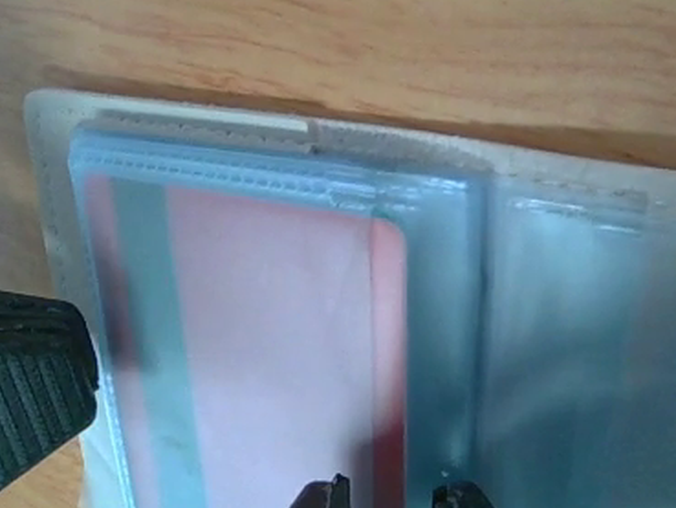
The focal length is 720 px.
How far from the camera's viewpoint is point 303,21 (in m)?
0.091

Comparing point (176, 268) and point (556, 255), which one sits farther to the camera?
point (176, 268)

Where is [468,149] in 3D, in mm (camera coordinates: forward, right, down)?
(82, 15, -12)

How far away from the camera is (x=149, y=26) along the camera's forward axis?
0.107 m

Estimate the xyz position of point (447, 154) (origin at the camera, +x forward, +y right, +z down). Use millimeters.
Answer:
(83, 13, -11)

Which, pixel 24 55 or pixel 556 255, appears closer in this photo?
pixel 556 255

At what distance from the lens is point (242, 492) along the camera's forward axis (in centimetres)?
11.1

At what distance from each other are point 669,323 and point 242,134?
0.060 m

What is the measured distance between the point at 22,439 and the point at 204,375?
2.7 cm

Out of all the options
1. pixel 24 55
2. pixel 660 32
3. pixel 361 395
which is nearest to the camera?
pixel 660 32

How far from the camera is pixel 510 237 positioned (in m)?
0.079

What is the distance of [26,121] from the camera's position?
13.2cm

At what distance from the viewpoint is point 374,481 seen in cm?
9.6

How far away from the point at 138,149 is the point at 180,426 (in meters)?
0.043

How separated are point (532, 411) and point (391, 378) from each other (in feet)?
0.057

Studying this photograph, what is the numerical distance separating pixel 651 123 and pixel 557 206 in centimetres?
1.2

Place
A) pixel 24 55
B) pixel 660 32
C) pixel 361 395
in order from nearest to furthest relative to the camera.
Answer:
pixel 660 32 → pixel 361 395 → pixel 24 55

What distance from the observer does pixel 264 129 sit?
99 millimetres

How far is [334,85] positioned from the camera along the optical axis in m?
0.091

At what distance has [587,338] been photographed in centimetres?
7.7

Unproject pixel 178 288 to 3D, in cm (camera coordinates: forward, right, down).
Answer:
(10.5, -2.3, 0.5)

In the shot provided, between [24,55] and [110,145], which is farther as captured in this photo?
[24,55]

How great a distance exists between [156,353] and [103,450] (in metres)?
0.040
